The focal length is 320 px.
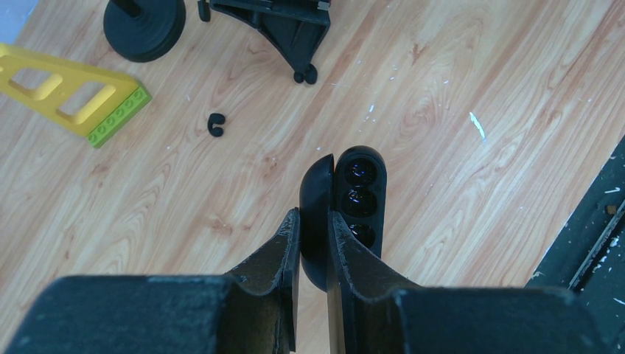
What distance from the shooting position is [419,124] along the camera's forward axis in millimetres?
325

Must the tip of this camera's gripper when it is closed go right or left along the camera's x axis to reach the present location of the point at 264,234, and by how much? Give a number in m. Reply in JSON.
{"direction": "left", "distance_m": 0.056}

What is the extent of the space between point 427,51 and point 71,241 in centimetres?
47.6

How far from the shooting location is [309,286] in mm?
329

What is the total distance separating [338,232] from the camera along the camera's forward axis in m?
0.113

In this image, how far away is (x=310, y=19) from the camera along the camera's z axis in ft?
0.891

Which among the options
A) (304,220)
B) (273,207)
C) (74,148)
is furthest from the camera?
(74,148)

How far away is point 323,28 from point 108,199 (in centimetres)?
32.5

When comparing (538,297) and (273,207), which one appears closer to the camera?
(538,297)

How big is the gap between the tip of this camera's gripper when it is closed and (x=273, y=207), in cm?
20.3

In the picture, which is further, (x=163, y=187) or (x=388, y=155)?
(x=163, y=187)

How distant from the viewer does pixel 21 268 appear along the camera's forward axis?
404mm

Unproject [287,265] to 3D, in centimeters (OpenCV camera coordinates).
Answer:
(-0.8, 2.3, 8.5)

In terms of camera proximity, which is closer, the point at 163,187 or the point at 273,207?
the point at 273,207

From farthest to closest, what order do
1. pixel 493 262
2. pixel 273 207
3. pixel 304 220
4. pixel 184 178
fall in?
pixel 184 178, pixel 273 207, pixel 493 262, pixel 304 220

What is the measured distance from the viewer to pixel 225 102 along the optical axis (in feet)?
1.222

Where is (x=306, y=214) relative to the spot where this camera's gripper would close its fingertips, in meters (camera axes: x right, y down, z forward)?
(-0.003, -0.003, -0.016)

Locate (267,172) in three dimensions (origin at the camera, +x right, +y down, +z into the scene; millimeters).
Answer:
(-55, -8, 352)

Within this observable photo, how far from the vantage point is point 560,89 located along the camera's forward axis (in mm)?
302

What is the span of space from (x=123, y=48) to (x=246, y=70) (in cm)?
16.4

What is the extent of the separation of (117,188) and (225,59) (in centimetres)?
20.6

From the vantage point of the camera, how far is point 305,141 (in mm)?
347

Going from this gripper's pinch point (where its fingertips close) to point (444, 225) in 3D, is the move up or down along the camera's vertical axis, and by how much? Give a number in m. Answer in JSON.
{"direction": "down", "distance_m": 0.026}

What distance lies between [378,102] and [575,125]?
0.185 metres

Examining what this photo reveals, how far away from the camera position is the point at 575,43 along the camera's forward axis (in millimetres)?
303

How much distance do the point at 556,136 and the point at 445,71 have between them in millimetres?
120

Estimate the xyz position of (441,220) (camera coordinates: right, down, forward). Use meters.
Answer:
(0.120, 0.040, 0.310)
